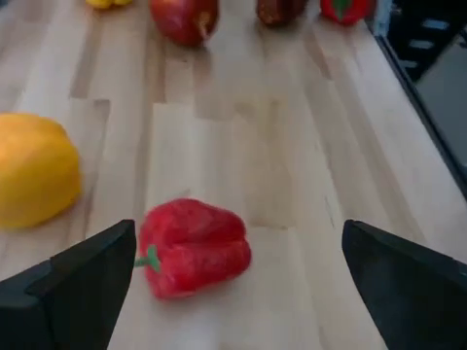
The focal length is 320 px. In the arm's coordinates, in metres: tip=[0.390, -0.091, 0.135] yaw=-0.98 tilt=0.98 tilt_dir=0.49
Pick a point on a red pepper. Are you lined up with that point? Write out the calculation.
Red pepper: pixel (196, 252)
Going straight down, the gripper lands at: (198, 321)
Error right in the image ≈ -0.009 m
Error up in the image ≈ 0.028 m
Image right, in the arm's axes = (cos(yaw), sin(yaw)) = (cos(-0.98), sin(-0.98)) = (0.557, -0.830)
Image up, in the arm's axes = (-sin(yaw), cos(yaw)) = (0.830, 0.557)
Move = error right × image right + error up × image up = -0.009 × (0.557, -0.830) + 0.028 × (0.830, 0.557) = (0.018, 0.023) m
New position = tip + move = (0.390, -0.091) + (0.018, 0.023) = (0.408, -0.068) m
Length of the move = √(0.018² + 0.023²) = 0.029 m
Lined up (within 0.02 m)? 0.029 ≥ 0.02, so no
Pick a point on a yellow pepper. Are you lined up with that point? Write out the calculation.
Yellow pepper: pixel (10, 154)
Going straight down, the gripper lands at: (198, 321)
Error right in the image ≈ -0.131 m
Error up in the image ≈ 0.079 m
Image right, in the arm's axes = (cos(yaw), sin(yaw)) = (cos(-0.98), sin(-0.98)) = (0.557, -0.830)
Image up, in the arm's axes = (-sin(yaw), cos(yaw)) = (0.830, 0.557)
Move = error right × image right + error up × image up = -0.131 × (0.557, -0.830) + 0.079 × (0.830, 0.557) = (-0.007, 0.153) m
New position = tip + move = (0.390, -0.091) + (-0.007, 0.153) = (0.383, 0.062) m
Length of the move = √((-0.007)² + 0.153²) = 0.153 m
Lined up (within 0.02 m)? 0.153 ≥ 0.02, so no
